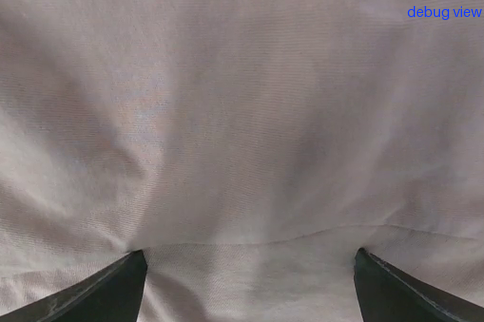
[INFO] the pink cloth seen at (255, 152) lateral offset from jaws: 0.1 in right
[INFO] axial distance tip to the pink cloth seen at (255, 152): 0.4 in
